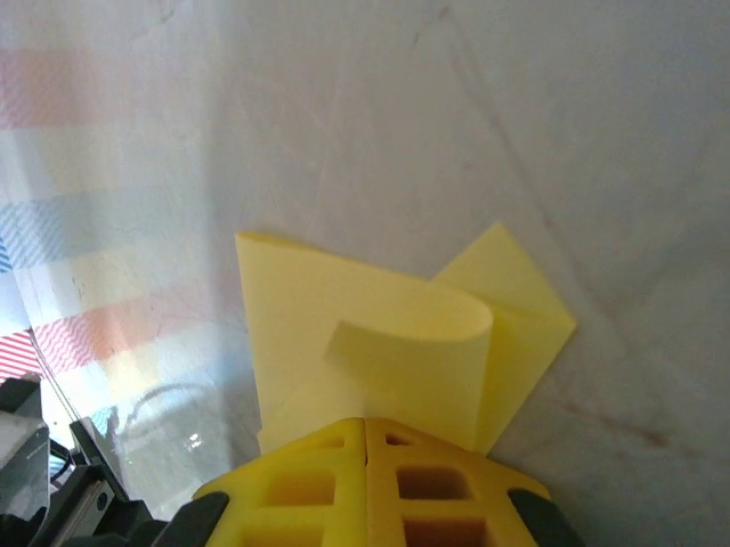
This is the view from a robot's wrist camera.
[request] Does the surface at (80, 278) appear closer to the camera than the surface at (525, 380) in this picture?
[1] No
[2] Yes
[reply] [1]
[request] Depth ordering question: the surface at (690, 124) in front of the surface at (291, 352) relative to the camera?
[1] No
[2] Yes
[reply] [2]
[request] Where along the depth axis is the surface at (139, 365), counting from the camera?
[1] 14 centimetres
[2] 22 centimetres
[reply] [2]
[request] From the camera, how far is the surface at (364, 186)?
[1] 8 centimetres
[2] 20 centimetres
[3] 12 centimetres
[4] 5 centimetres
[reply] [1]
[request] Let me check the distance from the surface at (139, 365) to the surface at (80, 278).
[1] 12 centimetres
[2] 4 centimetres
[3] 8 centimetres
[4] 5 centimetres
[reply] [3]
[request] Give me the direct distance from the surface at (525, 380) to the surface at (364, 186).
[1] 2 centimetres
[2] 7 centimetres
[3] 4 centimetres
[4] 11 centimetres
[reply] [3]
[request] Using depth, how far is the surface at (147, 51) from the surface at (690, 124)?
[1] 8 centimetres
[2] 12 centimetres
[reply] [2]
[request] what is distance of the surface at (147, 51) to the camera
[1] 24 centimetres
[2] 12 centimetres
[3] 47 centimetres
[reply] [2]
